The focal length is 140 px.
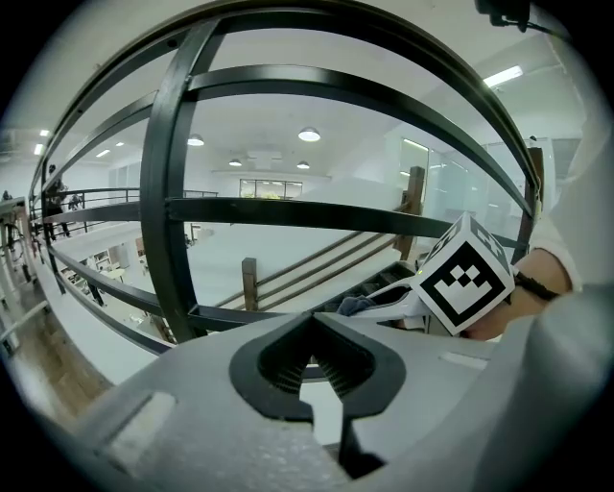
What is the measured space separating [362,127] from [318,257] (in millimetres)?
3126

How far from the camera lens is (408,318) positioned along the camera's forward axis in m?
0.129

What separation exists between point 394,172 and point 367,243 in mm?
1869

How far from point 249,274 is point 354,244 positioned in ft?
4.226

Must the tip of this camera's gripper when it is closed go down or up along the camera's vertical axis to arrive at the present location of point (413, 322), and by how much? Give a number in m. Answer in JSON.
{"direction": "down", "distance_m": 0.034}

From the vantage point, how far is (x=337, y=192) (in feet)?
5.163

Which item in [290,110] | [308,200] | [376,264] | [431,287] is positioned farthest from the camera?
[290,110]

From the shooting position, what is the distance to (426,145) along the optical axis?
2.389 meters

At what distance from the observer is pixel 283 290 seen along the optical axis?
70.72 inches

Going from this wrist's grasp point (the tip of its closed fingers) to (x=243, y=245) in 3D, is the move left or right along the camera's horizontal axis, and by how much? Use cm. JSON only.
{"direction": "left", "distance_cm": 79.1}

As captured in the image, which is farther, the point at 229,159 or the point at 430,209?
the point at 229,159

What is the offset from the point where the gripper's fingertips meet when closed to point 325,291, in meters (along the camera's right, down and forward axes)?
(0.201, 0.590, 1.712)

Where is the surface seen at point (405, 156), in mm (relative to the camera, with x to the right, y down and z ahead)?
(2039, -1833, 2502)

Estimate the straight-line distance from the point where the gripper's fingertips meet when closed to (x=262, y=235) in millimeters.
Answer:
1611

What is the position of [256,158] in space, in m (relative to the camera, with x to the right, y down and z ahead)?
(-2.195, -3.485, 5.344)

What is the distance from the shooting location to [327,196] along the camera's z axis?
5.168ft

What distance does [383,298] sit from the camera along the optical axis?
202mm

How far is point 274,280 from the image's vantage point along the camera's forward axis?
174.9 cm

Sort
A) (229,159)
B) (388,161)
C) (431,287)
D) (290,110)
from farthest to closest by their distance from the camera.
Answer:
(229,159)
(290,110)
(388,161)
(431,287)

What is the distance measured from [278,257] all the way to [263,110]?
4.324 metres

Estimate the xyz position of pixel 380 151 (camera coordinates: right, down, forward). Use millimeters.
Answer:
(1469, -1885, 2558)

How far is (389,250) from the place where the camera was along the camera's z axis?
1758 mm

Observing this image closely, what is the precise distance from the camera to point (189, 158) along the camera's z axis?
13.974ft

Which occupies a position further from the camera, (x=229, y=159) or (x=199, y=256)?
(x=229, y=159)

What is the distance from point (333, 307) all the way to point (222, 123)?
583.0 cm

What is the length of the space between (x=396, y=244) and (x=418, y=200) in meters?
0.649

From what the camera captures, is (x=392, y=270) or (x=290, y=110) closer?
(x=392, y=270)
